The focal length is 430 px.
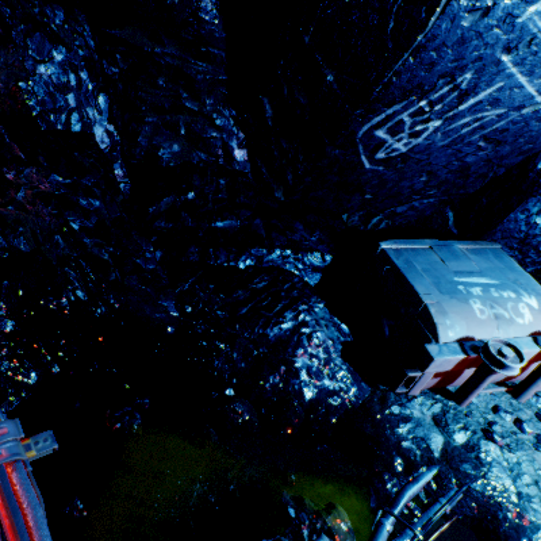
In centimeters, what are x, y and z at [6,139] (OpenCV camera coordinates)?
(-177, -87, 275)

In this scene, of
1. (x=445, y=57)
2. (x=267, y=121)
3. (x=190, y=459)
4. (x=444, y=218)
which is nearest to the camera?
(x=190, y=459)

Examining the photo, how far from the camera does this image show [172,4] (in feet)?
9.95

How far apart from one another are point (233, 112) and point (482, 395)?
315 centimetres

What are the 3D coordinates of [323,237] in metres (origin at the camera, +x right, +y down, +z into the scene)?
(0.47, -0.30, 4.15)

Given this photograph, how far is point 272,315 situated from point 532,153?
8.67ft

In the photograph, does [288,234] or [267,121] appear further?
[288,234]

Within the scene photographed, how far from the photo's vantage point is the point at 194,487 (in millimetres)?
2328

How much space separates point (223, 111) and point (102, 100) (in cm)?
103

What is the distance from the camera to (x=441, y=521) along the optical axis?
8.98 ft

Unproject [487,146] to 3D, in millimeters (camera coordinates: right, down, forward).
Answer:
(1733, -993, 3835)

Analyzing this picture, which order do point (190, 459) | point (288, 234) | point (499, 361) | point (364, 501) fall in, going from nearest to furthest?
point (190, 459)
point (364, 501)
point (499, 361)
point (288, 234)

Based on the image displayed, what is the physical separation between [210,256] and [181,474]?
5.72ft

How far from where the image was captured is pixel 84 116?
3160 mm

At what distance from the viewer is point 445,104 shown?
3.30m

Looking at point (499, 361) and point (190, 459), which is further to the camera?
point (499, 361)

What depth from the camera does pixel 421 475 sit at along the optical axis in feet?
9.56

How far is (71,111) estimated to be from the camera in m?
3.10

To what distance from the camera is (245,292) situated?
334 centimetres

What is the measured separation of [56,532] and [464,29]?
11.4 ft

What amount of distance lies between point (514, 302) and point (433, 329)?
2.87ft

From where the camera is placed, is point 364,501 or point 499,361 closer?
point 364,501

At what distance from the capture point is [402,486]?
9.36ft
